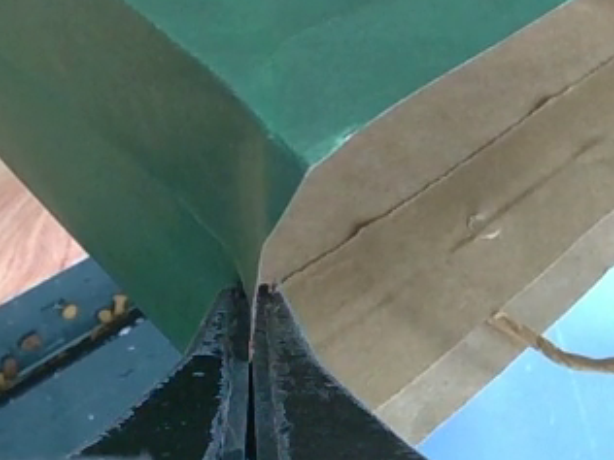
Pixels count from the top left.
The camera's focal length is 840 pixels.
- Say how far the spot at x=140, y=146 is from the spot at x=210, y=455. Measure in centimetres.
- Just about 6.6cm.
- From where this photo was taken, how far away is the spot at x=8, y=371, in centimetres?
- Around 36.2cm.
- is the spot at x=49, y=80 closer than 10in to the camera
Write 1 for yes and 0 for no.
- 1
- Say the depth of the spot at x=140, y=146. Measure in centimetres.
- It's roughly 13.1cm from the lens.
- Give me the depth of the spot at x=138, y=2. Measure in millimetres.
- Somewhere near 105mm.
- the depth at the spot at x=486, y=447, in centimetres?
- I'd say 52.0cm.
